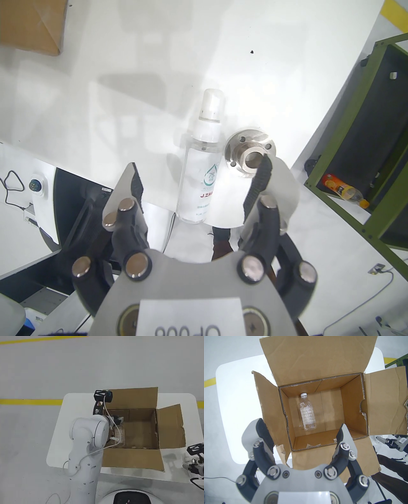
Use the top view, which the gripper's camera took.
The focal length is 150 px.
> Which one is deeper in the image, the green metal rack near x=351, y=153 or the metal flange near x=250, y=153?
the green metal rack
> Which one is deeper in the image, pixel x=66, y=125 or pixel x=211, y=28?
pixel x=66, y=125
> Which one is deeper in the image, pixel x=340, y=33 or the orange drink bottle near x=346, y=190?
the orange drink bottle near x=346, y=190
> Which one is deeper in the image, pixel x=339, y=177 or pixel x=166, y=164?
pixel x=339, y=177
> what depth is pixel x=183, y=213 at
6.9 inches
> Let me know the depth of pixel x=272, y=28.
5.2 inches
